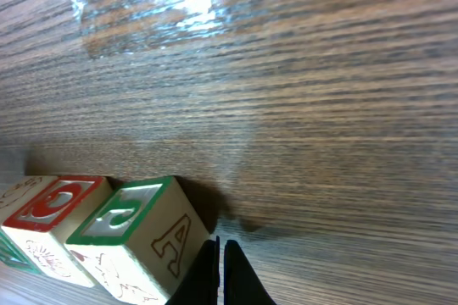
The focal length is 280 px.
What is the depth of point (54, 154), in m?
0.112
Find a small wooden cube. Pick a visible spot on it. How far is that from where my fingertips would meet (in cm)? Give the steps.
Where the fingertips would meet: at (220, 252), depth ≈ 9.5 cm
Small wooden cube: at (136, 242), depth ≈ 7.4 cm
Ahead = object depth − fingertip depth = 7.4 − 9.5 = -2.1 cm
Right of the fingertips ≈ -2.3 cm
Down from the fingertips ≈ -1.0 cm
Distance = √(ahead² + right² + down²) = √((-2.1)² + (-2.3)² + (-1.0)²) = 3.3 cm
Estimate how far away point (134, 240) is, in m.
0.074
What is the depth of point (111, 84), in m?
0.080
